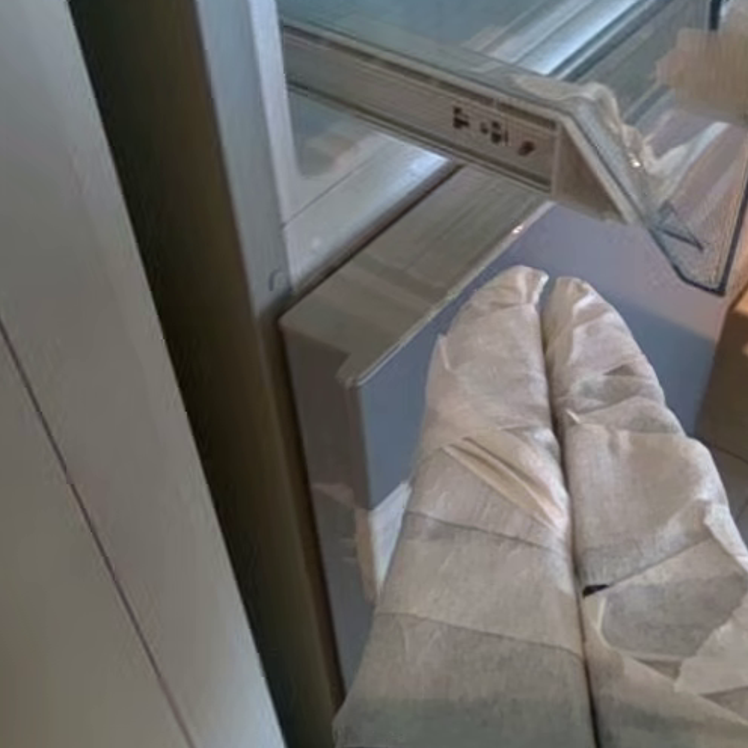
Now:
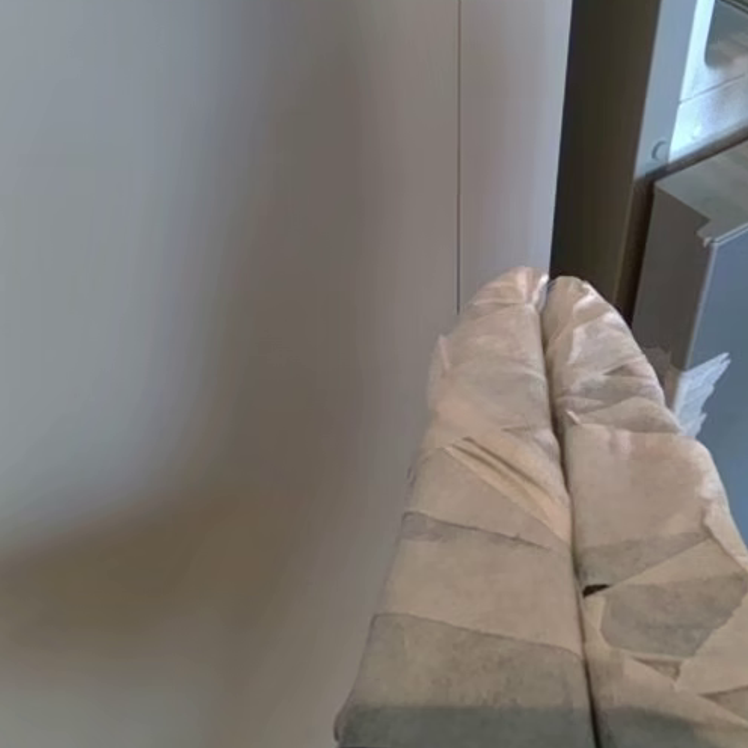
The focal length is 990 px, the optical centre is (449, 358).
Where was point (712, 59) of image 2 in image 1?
[309, 165]
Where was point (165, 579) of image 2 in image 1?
out of view
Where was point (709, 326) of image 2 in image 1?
[384, 458]
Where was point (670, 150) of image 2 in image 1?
[290, 274]
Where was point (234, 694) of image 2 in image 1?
out of view
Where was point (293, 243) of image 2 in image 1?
out of view
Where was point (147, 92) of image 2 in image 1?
out of view
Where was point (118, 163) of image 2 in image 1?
out of view
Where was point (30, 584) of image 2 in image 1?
out of view
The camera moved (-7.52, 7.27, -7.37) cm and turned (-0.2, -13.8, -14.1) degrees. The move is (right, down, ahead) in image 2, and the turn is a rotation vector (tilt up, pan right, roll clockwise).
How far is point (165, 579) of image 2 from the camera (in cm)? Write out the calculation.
Same point in image 1: out of view, so can't triangulate
Depth ~ 55.5 cm
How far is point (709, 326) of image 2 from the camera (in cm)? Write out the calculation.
Same point in image 1: (384, 458)
Lens distortion: small
Corrected for the turn = (384, 458) rotated by (0.2, 13.8, 14.1) degrees = (599, 466)
Disparity in y = 466 - 326 = 140 px
Pixels from centre = 466 - 358 = 108 px
Depth = (focal length * move down - pixels from centre * move ahead) / disparity = (990 * 7.27 - 108 * (-7.37)) / 140 = (7197.3 - (-795.96)) / 140 = 7993.26 / 140 = 57.1 cm
